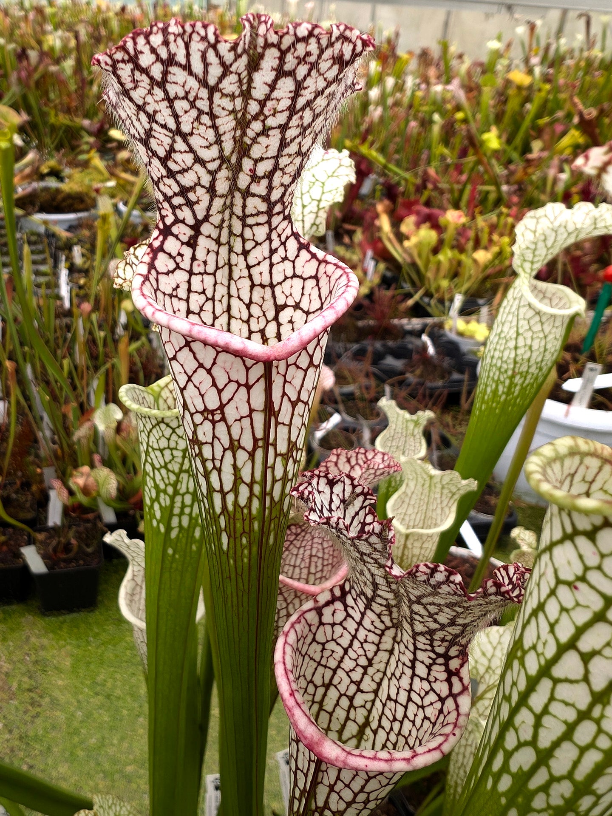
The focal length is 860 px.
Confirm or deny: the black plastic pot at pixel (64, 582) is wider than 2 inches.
Yep.

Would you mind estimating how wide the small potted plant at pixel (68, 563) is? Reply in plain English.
Close to 3.5 inches.

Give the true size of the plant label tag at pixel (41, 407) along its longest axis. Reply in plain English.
Probably 4.6 inches.

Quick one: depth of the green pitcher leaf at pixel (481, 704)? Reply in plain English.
About 25.2 inches.

